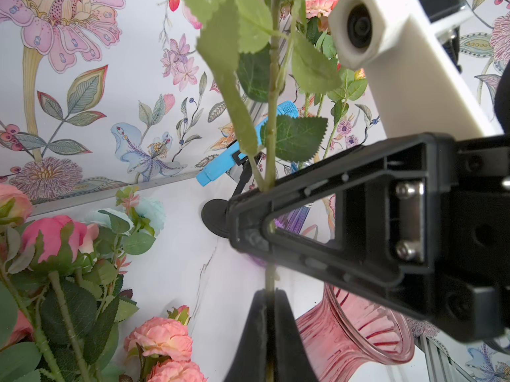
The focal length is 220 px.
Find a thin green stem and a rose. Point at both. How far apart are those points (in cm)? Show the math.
Thin green stem: pixel (54, 277), depth: about 22.8 cm
Rose: pixel (163, 338), depth: about 24.2 cm
Gap in the image plane: about 12.4 cm
Depth gap = 24.2 - 22.8 = 1.4 cm
Straight-line distance = sqrt(gap in the image plane^2 + depth gap^2) = sqrt(12.4^2 + 1.4^2) = 12.5 cm
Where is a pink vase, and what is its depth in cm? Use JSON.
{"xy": [353, 333], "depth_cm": 18.9}
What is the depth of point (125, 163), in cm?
46.0
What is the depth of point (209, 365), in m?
0.301
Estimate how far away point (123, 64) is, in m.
0.347
